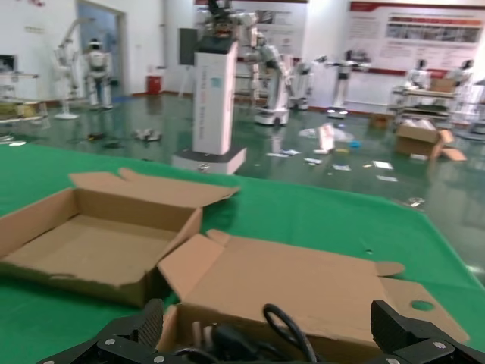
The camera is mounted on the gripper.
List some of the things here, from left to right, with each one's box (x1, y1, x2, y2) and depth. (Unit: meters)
open cardboard box: [0, 169, 238, 306]; 0.490 m
white humanoid robot: [54, 18, 94, 120]; 5.150 m
white humanoid robot: [84, 39, 113, 109]; 5.213 m
red bin: [146, 76, 162, 95]; 7.140 m
open cardboard box: [158, 231, 468, 364]; 0.367 m
red and white poster: [195, 0, 308, 58]; 6.561 m
white humanoid robot: [246, 33, 293, 126]; 4.984 m
white humanoid robot: [290, 56, 327, 111]; 6.642 m
white humanoid robot: [327, 50, 371, 119]; 6.668 m
red and white poster: [346, 2, 485, 74]; 6.067 m
open cardboard box: [395, 124, 467, 162]; 4.330 m
white humanoid robot: [404, 59, 431, 89]; 5.794 m
white humanoid robot: [446, 60, 474, 114]; 5.450 m

